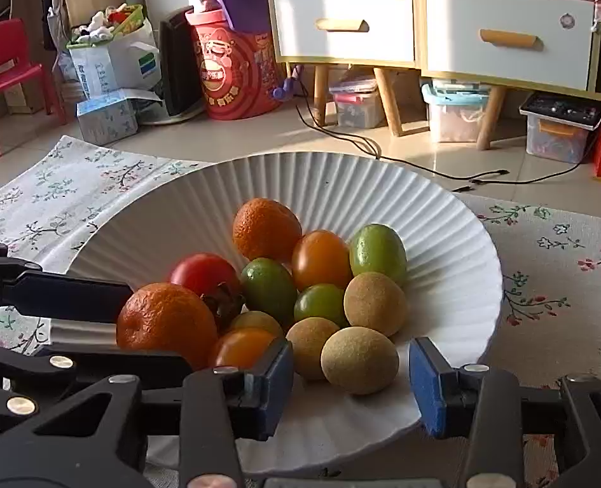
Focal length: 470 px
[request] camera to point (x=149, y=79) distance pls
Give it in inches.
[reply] 59.9 inches
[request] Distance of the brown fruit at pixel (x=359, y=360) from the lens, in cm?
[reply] 15.7 centimeters
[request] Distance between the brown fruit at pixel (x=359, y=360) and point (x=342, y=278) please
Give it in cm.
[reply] 6.6 centimeters
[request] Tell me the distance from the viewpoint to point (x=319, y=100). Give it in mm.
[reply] 1179 millimeters
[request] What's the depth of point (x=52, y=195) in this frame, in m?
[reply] 0.395 meters
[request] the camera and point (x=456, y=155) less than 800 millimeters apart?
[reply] No
